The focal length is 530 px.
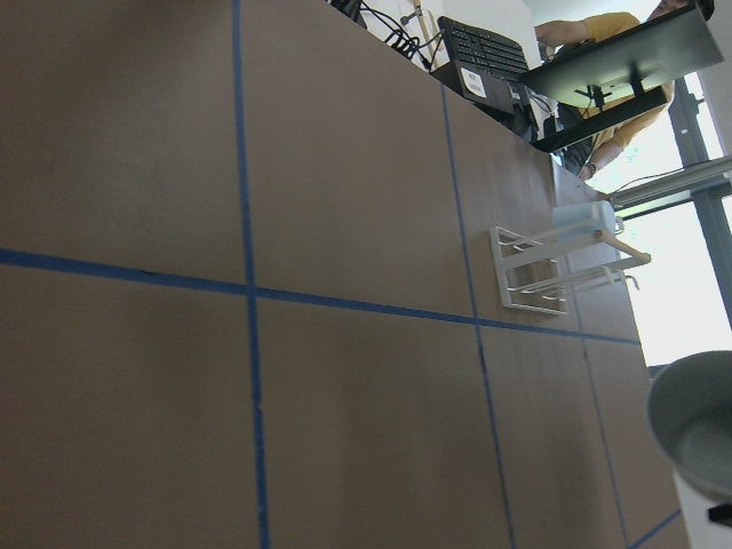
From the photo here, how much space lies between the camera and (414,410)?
2.037 feet

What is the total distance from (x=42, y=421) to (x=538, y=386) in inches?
28.49

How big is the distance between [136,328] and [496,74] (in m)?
1.136

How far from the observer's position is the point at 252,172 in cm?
52.4

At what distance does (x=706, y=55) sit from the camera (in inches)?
44.70

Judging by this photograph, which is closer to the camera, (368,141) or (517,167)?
(368,141)

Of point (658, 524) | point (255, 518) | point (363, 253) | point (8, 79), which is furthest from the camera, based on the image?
point (658, 524)

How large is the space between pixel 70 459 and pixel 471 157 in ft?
2.419

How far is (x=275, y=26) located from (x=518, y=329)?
1.885 ft

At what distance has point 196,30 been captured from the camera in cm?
51.3

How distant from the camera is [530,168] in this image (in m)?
1.082

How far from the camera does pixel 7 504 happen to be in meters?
0.316

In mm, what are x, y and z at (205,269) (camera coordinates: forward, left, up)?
(458, 139, 7)

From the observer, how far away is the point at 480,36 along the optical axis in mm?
1286

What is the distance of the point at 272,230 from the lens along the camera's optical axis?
52.6 centimetres

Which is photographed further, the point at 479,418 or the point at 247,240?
the point at 479,418

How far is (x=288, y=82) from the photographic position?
59.6 cm

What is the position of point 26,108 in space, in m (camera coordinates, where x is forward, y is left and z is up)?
(0.380, 0.244, 0.122)

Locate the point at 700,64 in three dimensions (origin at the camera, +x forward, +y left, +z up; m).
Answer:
(1.186, -0.748, 0.478)

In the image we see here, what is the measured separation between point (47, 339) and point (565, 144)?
1.223m

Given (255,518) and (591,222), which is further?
(591,222)

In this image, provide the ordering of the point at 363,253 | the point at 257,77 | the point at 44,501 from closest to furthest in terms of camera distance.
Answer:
the point at 44,501, the point at 257,77, the point at 363,253

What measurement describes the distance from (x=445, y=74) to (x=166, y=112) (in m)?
0.712
